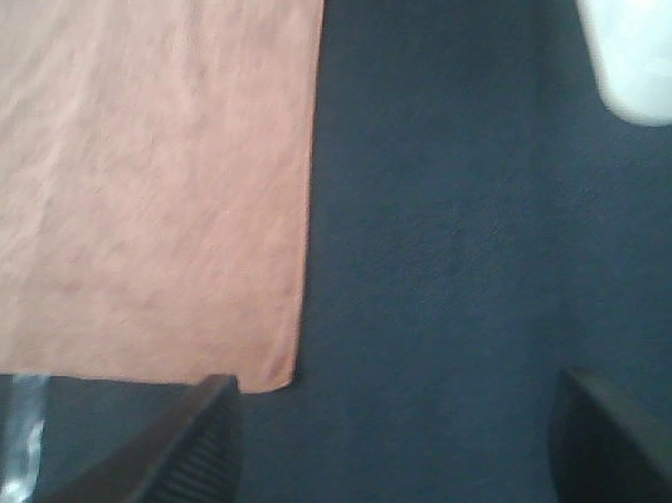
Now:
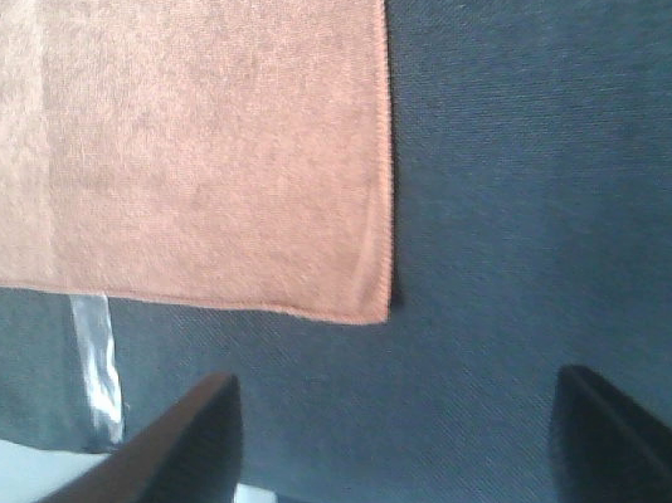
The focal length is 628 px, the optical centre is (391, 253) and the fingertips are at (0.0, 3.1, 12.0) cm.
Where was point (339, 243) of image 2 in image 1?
[257, 337]
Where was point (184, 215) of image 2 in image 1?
[136, 314]
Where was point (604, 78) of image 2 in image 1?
[438, 239]
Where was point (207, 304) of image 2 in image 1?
[140, 380]
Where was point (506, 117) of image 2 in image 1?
[379, 257]
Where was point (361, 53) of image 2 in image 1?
[291, 213]
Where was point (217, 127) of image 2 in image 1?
[176, 254]
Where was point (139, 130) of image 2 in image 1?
[112, 253]
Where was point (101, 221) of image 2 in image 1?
[62, 317]
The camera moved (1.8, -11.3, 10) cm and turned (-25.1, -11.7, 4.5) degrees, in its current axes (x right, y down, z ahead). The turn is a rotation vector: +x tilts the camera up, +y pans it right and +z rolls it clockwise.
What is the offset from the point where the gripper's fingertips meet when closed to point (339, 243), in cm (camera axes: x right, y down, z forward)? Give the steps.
Same point in image 1: (257, 337)
Lens distortion: small
Without the rotation = (257, 337) rotated by (25.1, 11.7, -4.5) degrees = (383, 61)
Disparity in y = 61 - 243 = -182 px
Pixels from centre = 61 - 253 = -192 px
Depth = (focal length * move down - pixels from centre * move ahead) / disparity = (628 * (-11.3) - (-192) * 10) / (-182) = (-7096.4 - (-1920)) / (-182) = -5176.4 / (-182) = 28.4 cm
Right of the camera = (x - centre x) * depth / focal length = (339 - 391) * 28.4 / 628 = -2.4 cm
Down from the camera = (y - centre y) * depth / focal length = (243 - 253) * 28.4 / 628 = -0.5 cm
From the fingertips = (right, down, depth) - fingertips = (-2.4, -0.5, 28.4) - (0.0, 3.1, 12.0) = (-2.4, -3.6, 16.4) cm
If I closed now, would that point be between the fingertips? no
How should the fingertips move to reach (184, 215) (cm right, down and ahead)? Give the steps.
Same point in image 1: (136, 314)
Lens distortion: small
Without the rotation = (136, 314) rotated by (25.1, 11.7, -4.5) degrees = (263, 49)
Disparity in y = 49 - 215 = -166 px
Pixels from centre = 49 - 253 = -204 px
Depth = (focal length * move down - pixels from centre * move ahead) / disparity = (628 * (-11.3) - (-204) * 10) / (-166) = (-7096.4 - (-2040)) / (-166) = -5056.4 / (-166) = 30.5 cm
Right of the camera = (x - centre x) * depth / focal length = (184 - 391) * 30.5 / 628 = -10.1 cm
Down from the camera = (y - centre y) * depth / focal length = (215 - 253) * 30.5 / 628 = -1.8 cm
From the fingertips = (right, down, depth) - fingertips = (-10.1, -1.8, 30.5) - (0.0, 3.1, 12.0) = (-10.1, -4.9, 18.5) cm
If I closed now, would that point be between the fingertips? no
